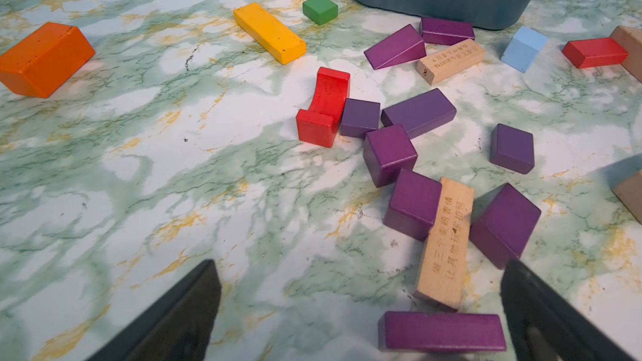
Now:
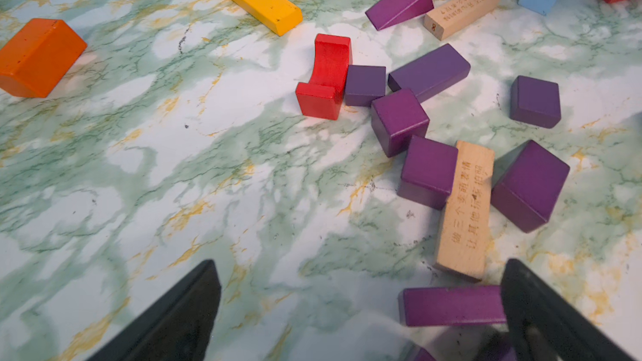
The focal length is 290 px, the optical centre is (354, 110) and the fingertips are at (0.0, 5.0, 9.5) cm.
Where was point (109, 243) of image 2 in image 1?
[95, 248]
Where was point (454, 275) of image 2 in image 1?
[432, 304]
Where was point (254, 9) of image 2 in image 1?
[262, 38]
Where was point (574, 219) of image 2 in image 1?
[543, 260]
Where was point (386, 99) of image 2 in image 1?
[379, 133]
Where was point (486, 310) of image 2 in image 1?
[461, 337]
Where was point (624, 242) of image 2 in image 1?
[587, 285]
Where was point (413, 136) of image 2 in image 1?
[401, 169]
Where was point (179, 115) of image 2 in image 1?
[179, 129]
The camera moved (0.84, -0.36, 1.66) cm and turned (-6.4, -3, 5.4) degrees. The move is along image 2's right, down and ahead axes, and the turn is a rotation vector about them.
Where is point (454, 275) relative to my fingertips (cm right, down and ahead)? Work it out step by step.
Same point in image 1: (432, 304)
Lens distortion: small
Without the rotation = (432, 304) rotated by (6.4, 3, -5.4) degrees = (459, 255)
Disparity in y = 255 - 275 = -20 px
Pixels from centre = 255 - 110 = 145 px
Depth = (focal length · move down - pixels from centre · move ahead) / disparity = (290 · (-0.36) - 145 · 1.66) / (-20) = (-104.4 - 240.7) / (-20) = -345.1 / (-20) = 17.3 cm
Right of the camera ≈ 5.9 cm
Down from the camera ≈ 9.3 cm
Offset = (right, down, depth) - fingertips = (5.9, 9.3, 17.3) - (0.0, 5.0, 9.5) = (5.9, 4.3, 7.8) cm
Is that point where the fingertips would close? no
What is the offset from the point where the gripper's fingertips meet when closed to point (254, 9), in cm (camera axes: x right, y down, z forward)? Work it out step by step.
Same point in image 1: (262, 38)
Lens distortion: small
Without the rotation = (262, 38) rotated by (6.4, 3, -5.4) degrees = (268, 13)
Disparity in x = 268 - 254 = 14 px
Pixels from centre = 268 - 354 = -86 px
Depth = (focal length · move right - pixels from centre · move ahead) / disparity = (290 · 0.84 - (-86) · 1.66) / 14 = (243.6 - (-142.76)) / 14 = 386.36 / 14 = 27.6 cm
Right of the camera ≈ -9.5 cm
Down from the camera ≈ -9.0 cm
Offset = (right, down, depth) - fingertips = (-9.5, -9.0, 27.6) - (0.0, 5.0, 9.5) = (-9.5, -14.0, 18.1) cm
Is that point where the fingertips would close? no
